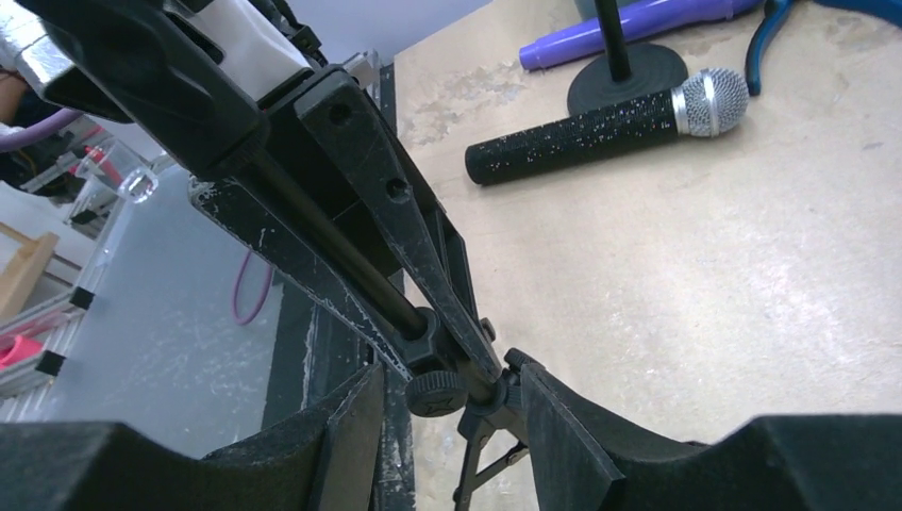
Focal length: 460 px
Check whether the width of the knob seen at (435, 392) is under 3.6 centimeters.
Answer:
yes
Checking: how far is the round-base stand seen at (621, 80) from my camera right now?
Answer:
approx. 42.3 centimeters
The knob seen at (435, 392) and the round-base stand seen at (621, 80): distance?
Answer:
approx. 37.4 centimeters
